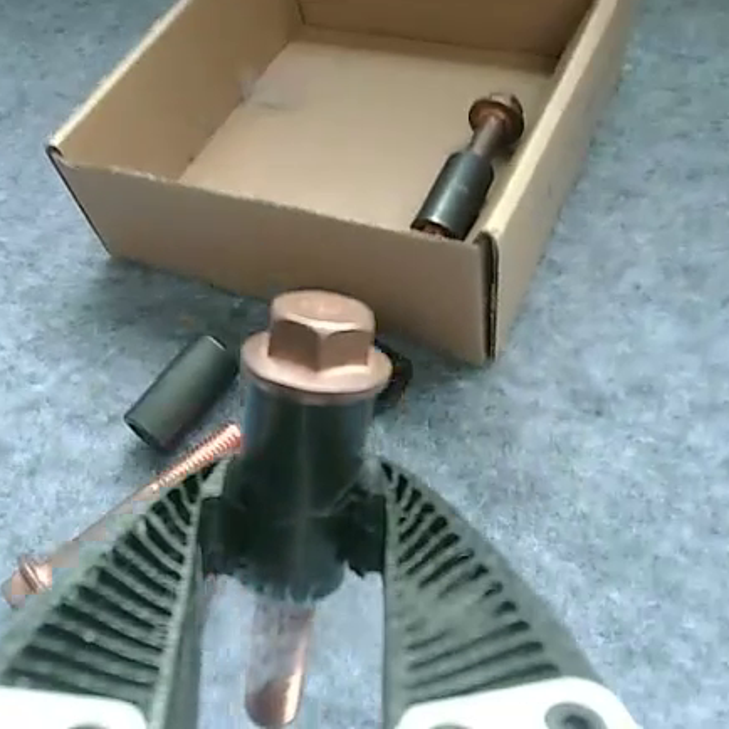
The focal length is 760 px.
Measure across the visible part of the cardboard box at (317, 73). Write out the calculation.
True span ≈ 15.7 cm
Edges: (156, 24), (584, 154)
Span in pixels = √((584 − 156)² + (154 − 24)²) = 447 px
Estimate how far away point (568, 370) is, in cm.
22.0
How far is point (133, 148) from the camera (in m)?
0.274
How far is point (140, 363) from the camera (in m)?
0.250
